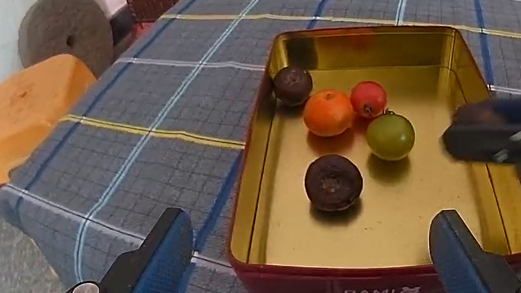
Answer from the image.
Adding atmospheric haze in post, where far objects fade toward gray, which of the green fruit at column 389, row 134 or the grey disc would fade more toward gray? the grey disc
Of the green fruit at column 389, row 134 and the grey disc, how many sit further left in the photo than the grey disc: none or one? none
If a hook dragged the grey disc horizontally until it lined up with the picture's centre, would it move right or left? right
